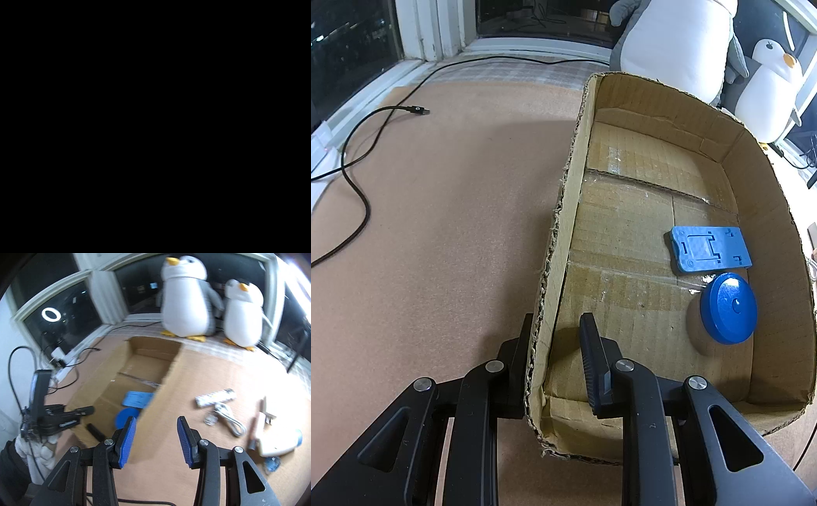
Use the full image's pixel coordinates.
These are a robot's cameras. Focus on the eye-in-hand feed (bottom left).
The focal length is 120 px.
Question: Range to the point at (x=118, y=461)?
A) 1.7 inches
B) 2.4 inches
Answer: B

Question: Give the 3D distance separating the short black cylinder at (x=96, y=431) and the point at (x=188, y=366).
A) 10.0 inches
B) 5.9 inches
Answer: A

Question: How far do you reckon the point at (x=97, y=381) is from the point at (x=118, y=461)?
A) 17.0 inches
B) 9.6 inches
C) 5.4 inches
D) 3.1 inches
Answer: B

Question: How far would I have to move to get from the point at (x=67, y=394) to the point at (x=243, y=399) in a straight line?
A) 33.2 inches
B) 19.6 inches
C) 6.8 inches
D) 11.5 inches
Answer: B

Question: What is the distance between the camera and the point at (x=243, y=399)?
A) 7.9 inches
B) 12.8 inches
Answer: A

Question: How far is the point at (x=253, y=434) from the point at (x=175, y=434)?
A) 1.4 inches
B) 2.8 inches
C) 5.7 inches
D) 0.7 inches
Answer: C

